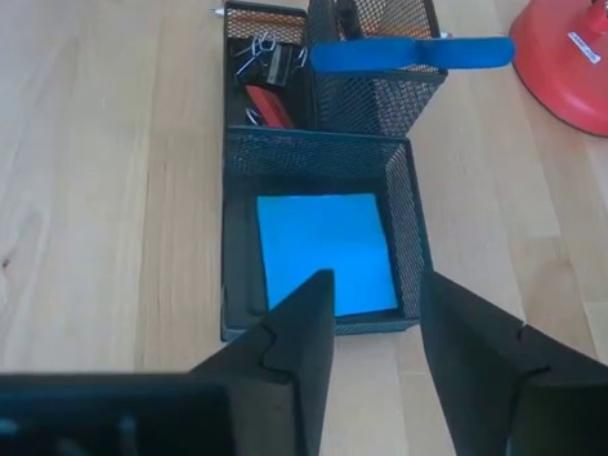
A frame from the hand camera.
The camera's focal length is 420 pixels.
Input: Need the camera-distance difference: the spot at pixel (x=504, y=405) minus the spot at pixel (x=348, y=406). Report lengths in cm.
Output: -16.3 centimetres
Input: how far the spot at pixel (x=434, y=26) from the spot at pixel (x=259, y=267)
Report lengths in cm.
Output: 15.9 centimetres
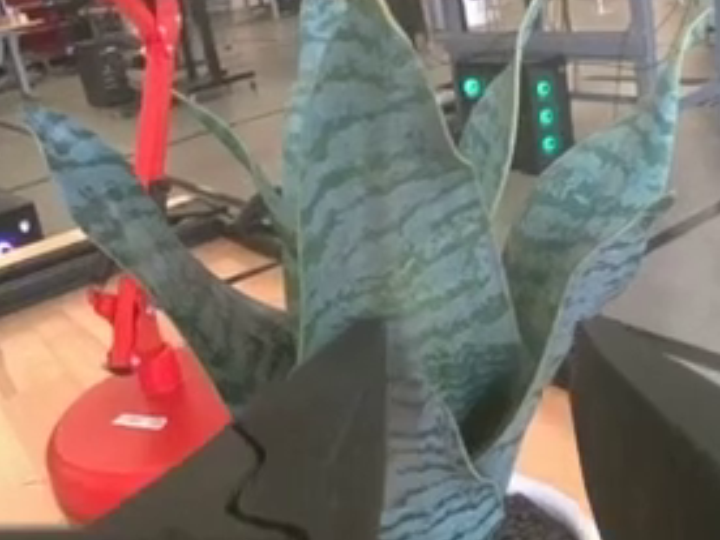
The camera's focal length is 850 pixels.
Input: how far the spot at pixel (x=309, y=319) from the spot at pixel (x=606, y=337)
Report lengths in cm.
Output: 8.0 centimetres
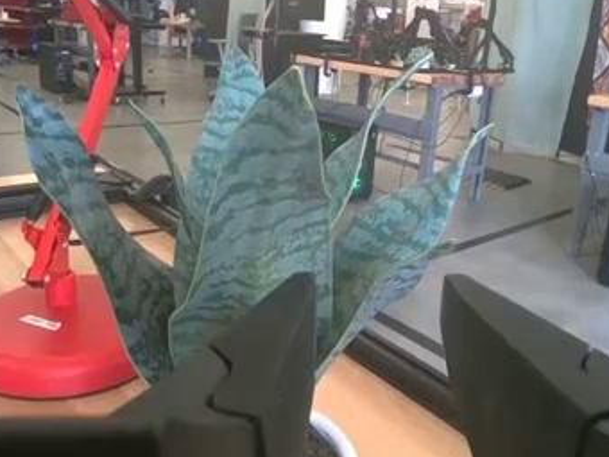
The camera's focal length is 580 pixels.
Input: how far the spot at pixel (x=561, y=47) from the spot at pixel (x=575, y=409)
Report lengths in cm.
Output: 509.8 centimetres
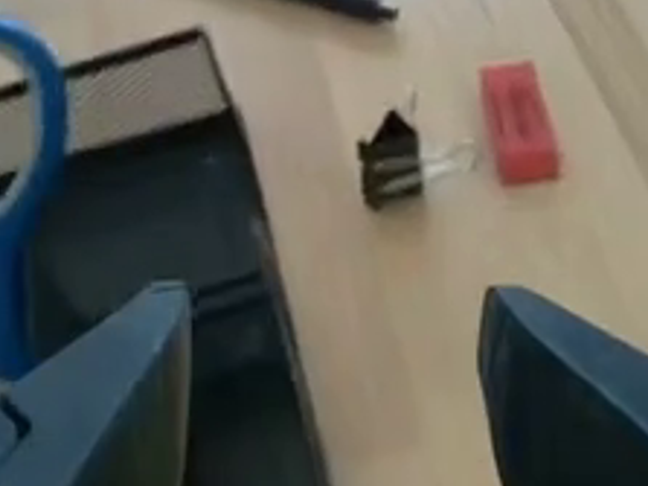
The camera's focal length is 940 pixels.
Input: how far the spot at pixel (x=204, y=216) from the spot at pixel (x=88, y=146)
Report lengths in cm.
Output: 6.3 centimetres
